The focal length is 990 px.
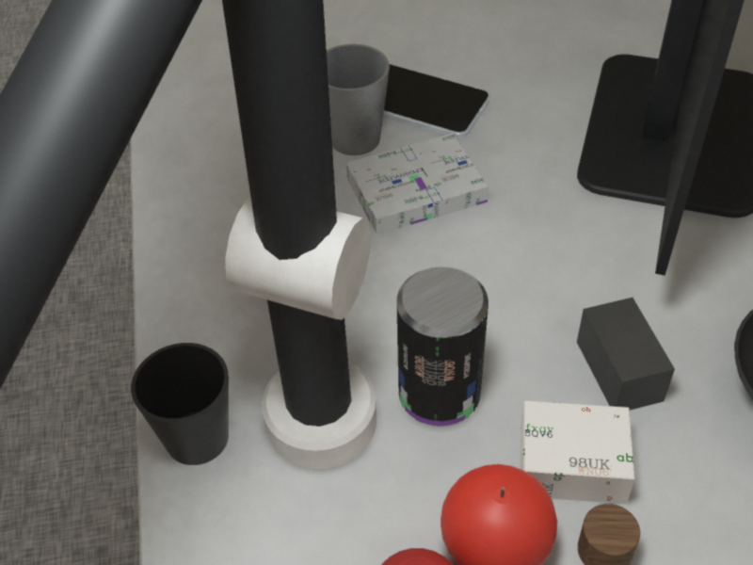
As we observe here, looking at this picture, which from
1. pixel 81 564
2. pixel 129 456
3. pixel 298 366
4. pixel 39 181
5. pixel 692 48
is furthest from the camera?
pixel 129 456

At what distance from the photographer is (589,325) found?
0.791 meters

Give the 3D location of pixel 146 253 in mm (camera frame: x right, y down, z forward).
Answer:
(-212, -26, 912)

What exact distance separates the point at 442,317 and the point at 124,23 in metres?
0.369

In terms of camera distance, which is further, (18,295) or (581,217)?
(581,217)

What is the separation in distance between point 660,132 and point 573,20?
0.231m

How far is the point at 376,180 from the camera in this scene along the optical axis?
0.936 meters

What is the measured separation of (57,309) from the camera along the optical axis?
171.1 centimetres

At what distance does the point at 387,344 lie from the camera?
2.739 ft

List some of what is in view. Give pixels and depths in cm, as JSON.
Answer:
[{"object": "block", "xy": [624, 354], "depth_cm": 76.6}, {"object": "cup", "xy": [359, 104], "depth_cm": 93.4}]

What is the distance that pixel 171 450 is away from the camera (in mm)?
747

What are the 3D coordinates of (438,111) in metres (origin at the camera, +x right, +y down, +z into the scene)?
(0.064, -0.176, 1.021)

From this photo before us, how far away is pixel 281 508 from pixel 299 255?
0.756 feet

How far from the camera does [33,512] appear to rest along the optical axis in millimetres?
1454

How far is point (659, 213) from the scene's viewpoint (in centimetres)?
92.7

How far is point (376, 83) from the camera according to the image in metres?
0.924

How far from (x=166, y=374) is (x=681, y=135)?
0.451 metres

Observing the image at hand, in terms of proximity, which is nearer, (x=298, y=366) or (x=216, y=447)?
(x=298, y=366)
